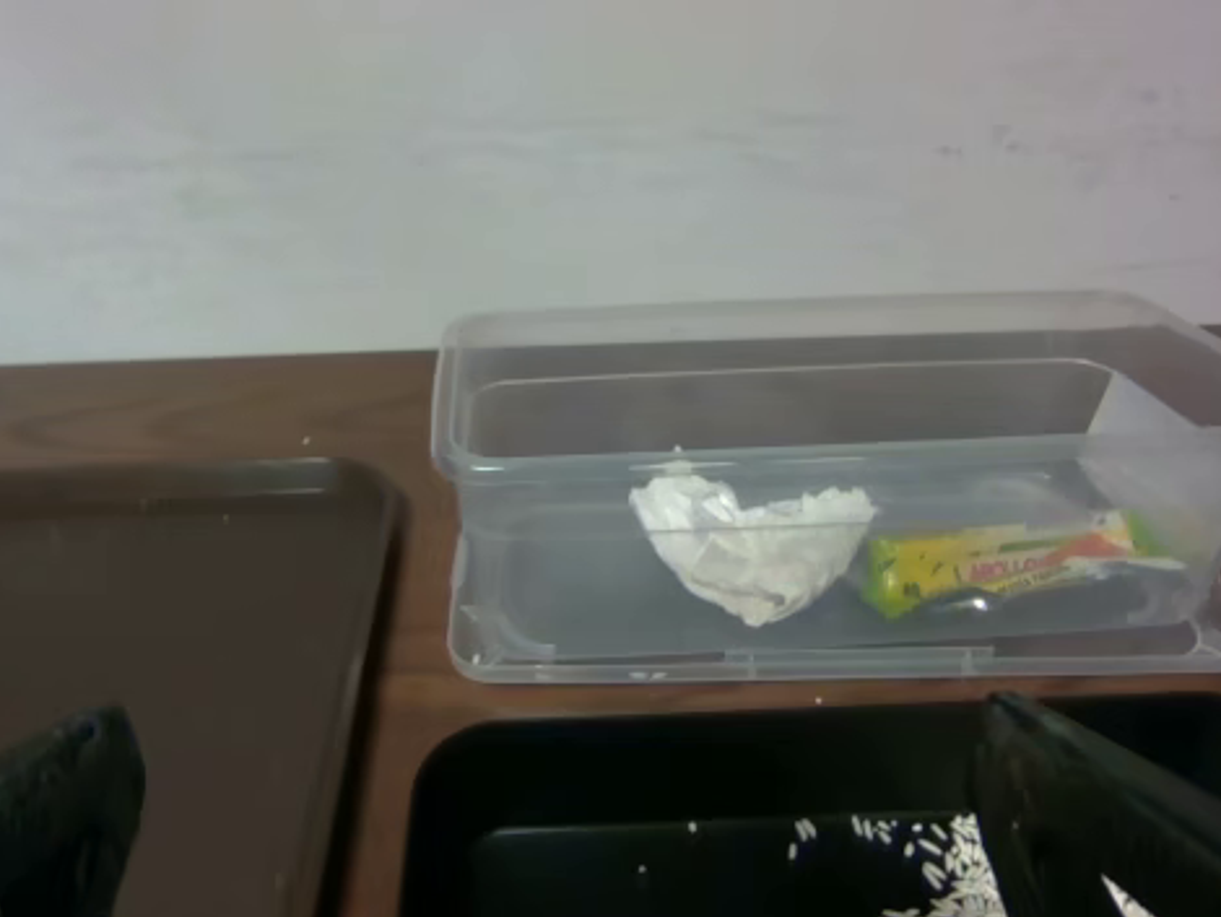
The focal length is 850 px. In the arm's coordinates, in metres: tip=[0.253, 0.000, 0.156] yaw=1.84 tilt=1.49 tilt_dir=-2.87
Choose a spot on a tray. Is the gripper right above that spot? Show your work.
Tray: at (11, 598)
Spot straight below the gripper: below the image
Offset right in the image ≈ -0.252 m
Offset up in the image ≈ 0.240 m
Image right, in the arm's axes = (cos(yaw), sin(yaw)) = (cos(1.84), sin(1.84)) = (-0.266, 0.964)
Image up, in the arm's axes = (-sin(yaw), cos(yaw)) = (-0.964, -0.266)
Move = offset right × image right + offset up × image up = -0.252 × (-0.266, 0.964) + 0.240 × (-0.964, -0.266) = (-0.164, -0.307) m
Target = tip + move = (0.253, 0.000) + (-0.164, -0.307) = (0.089, -0.307) m
Distance to move = √((-0.164)² + (-0.307)²) = 0.348 m
Lined up (within 0.02 m)? 0.348 ≥ 0.02, so no
